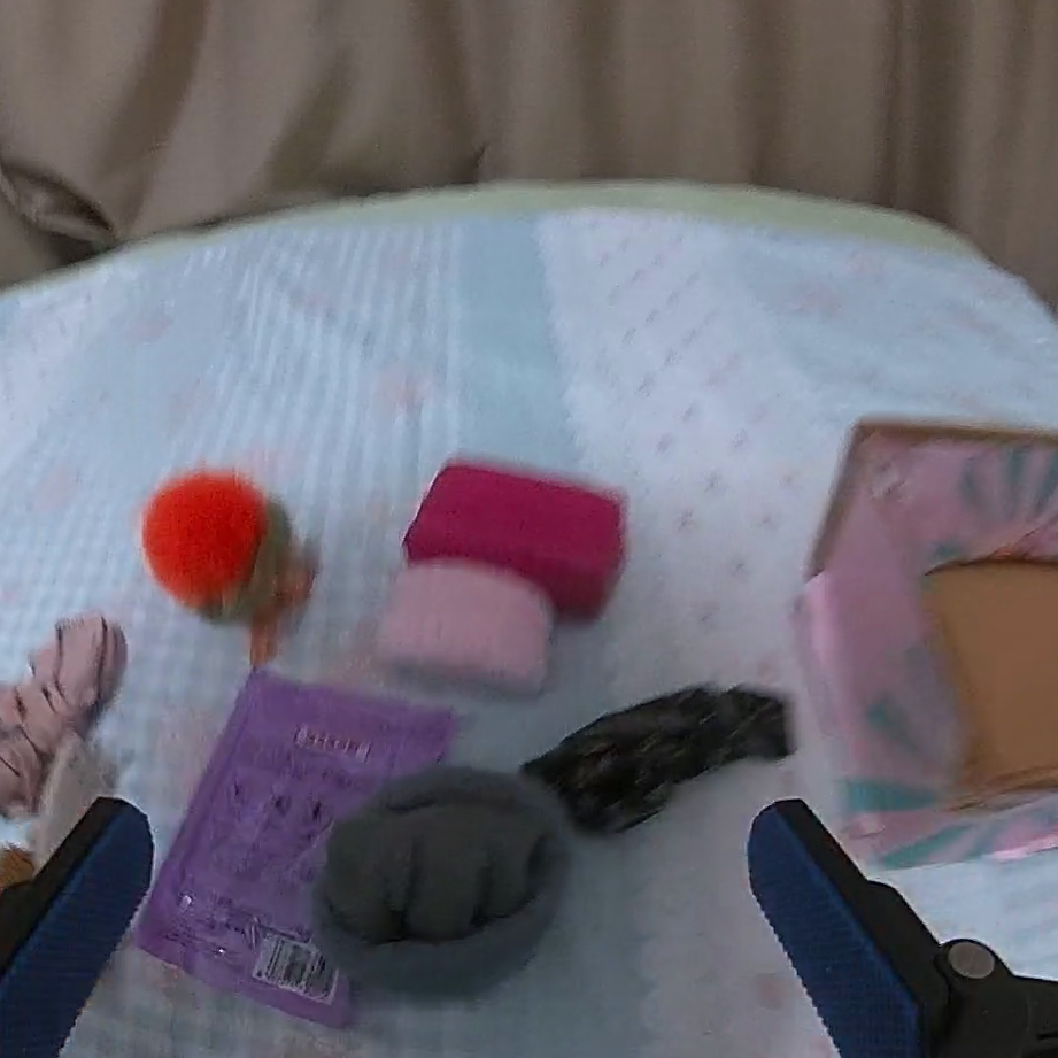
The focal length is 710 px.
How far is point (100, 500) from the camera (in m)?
0.424
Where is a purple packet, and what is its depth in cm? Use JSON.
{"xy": [301, 757], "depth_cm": 30.8}
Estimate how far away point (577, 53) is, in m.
0.570
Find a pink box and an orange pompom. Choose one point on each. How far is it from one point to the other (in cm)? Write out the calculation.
Pink box: pixel (543, 530), depth ≈ 32.8 cm
Orange pompom: pixel (205, 524), depth ≈ 32.7 cm
Gap in the image plane ≈ 16.2 cm
Depth gap = 32.8 - 32.7 = 0.1 cm
Straight-line distance = √(gap in the image plane² + depth gap²) = √(16.2² + 0.1²) = 16.2 cm
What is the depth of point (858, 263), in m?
0.509
